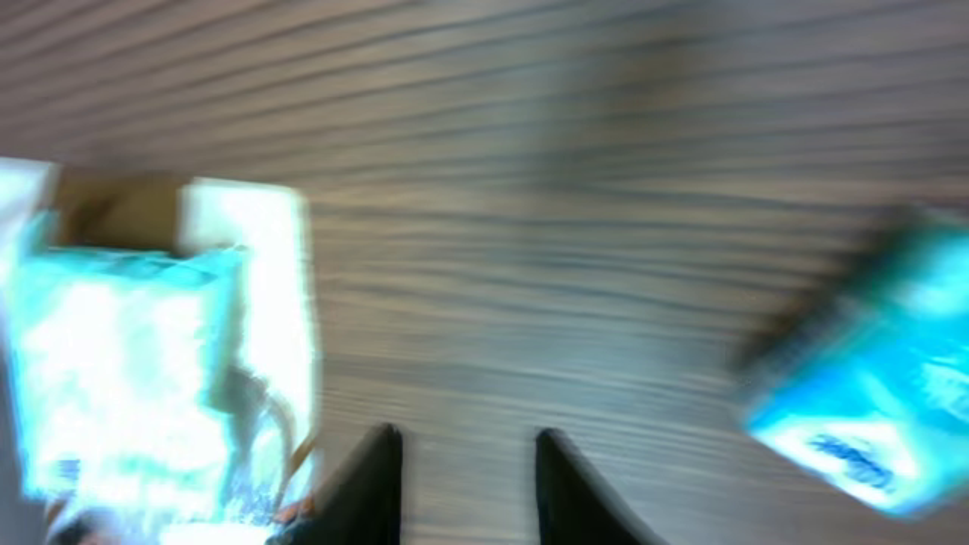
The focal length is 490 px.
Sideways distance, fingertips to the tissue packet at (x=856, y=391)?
9.8 cm to the right.
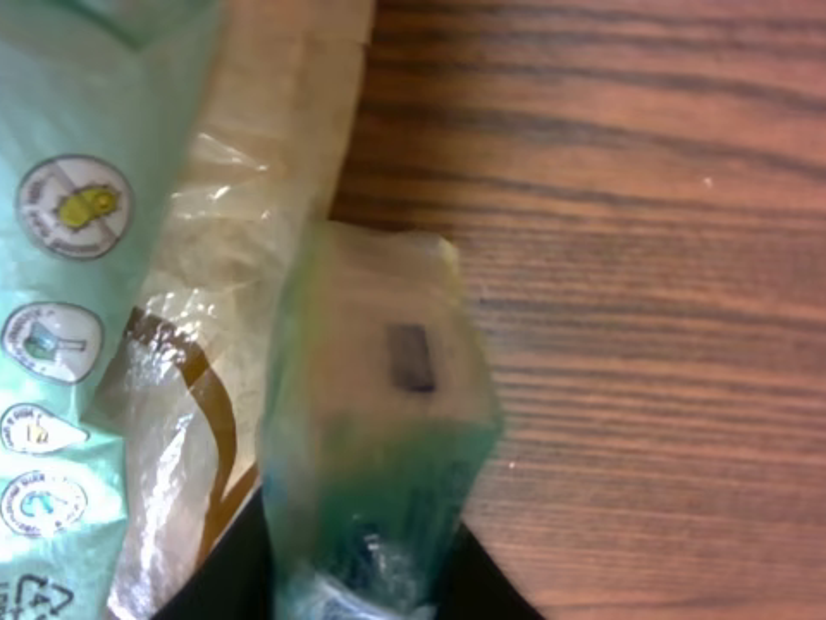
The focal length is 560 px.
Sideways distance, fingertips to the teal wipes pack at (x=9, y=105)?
3.9 cm to the left.
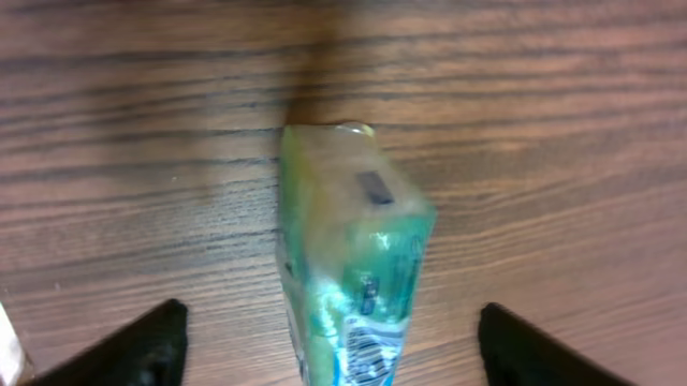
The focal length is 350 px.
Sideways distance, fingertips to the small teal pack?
0.4 cm to the right.
